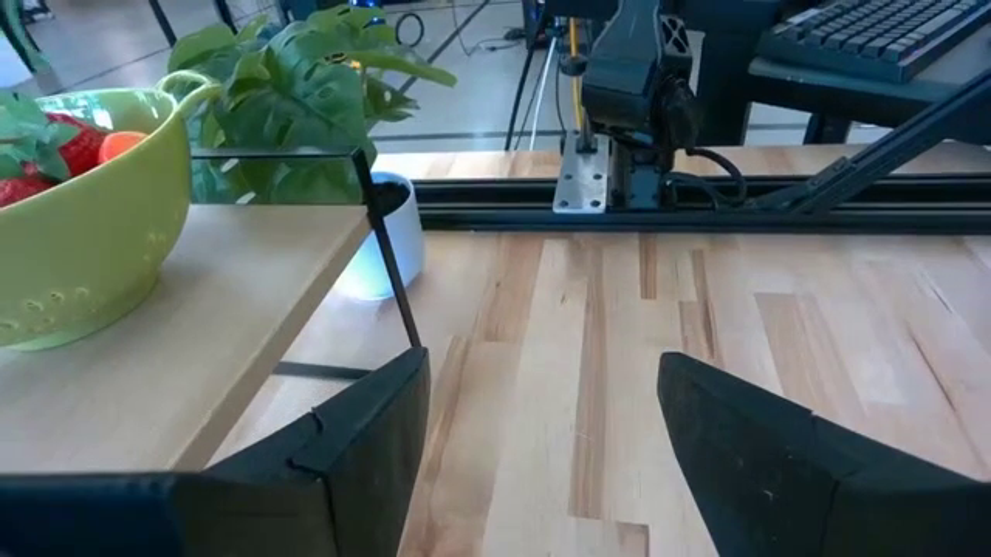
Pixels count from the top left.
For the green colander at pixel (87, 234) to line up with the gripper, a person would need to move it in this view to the right.
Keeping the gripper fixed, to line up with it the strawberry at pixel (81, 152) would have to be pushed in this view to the right.
